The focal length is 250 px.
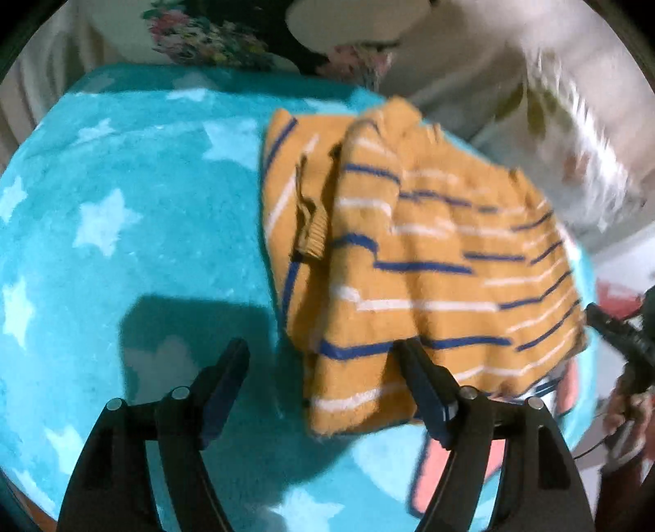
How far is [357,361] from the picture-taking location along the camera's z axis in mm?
108

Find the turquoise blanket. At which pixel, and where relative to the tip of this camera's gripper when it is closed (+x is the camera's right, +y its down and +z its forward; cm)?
[134, 229], offset (-12.9, -6.6, 0.3)

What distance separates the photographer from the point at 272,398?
13.8 cm

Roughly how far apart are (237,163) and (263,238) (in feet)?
0.213

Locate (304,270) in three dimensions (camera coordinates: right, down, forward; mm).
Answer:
(-11, -3, 134)

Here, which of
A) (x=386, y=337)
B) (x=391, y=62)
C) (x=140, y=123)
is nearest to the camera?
(x=386, y=337)

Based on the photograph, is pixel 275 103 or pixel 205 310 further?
pixel 275 103

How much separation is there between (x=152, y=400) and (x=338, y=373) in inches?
4.58

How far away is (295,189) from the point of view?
14.6 cm

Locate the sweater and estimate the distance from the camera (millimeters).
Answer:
[413,262], 133 millimeters

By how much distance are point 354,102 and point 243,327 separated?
0.242m

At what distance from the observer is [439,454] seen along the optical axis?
15.6cm

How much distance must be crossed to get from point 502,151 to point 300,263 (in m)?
0.329

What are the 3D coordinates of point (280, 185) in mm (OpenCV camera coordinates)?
(-28, -55, 145)

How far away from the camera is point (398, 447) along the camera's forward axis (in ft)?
0.493

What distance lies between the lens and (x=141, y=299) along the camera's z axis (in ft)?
0.414

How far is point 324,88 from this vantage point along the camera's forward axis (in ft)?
0.703

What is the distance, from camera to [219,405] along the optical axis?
74 mm

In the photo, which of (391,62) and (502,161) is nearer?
(391,62)
